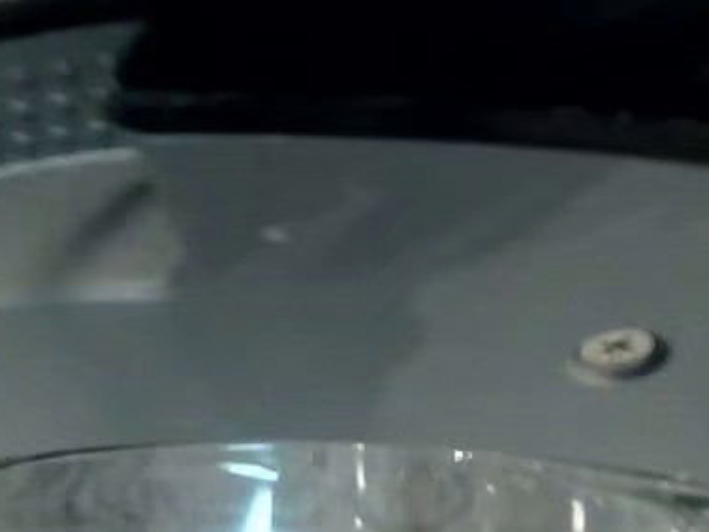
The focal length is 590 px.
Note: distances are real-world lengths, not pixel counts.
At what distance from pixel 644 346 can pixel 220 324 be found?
0.034m

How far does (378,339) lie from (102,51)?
0.031m

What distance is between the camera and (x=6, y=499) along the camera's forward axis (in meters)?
0.071

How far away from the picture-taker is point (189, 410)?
5.3 cm

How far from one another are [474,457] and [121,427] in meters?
0.035

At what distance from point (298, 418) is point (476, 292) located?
2.0cm

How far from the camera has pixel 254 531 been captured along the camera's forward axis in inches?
2.70

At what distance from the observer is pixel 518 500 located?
0.063 meters

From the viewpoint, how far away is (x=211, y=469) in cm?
6.6

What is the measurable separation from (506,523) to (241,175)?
48 millimetres

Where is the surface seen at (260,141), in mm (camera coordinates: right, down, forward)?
(-7, -9, 42)

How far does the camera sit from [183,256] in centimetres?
4.7

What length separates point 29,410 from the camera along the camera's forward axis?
5.5cm

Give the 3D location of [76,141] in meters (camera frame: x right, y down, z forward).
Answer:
(-0.021, -0.009, 0.045)

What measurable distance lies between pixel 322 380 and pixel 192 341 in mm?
11

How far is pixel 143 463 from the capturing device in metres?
0.067

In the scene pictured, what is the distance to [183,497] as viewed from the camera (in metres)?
0.068

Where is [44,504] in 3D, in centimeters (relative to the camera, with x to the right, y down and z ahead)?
(-3.7, 2.8, 7.2)
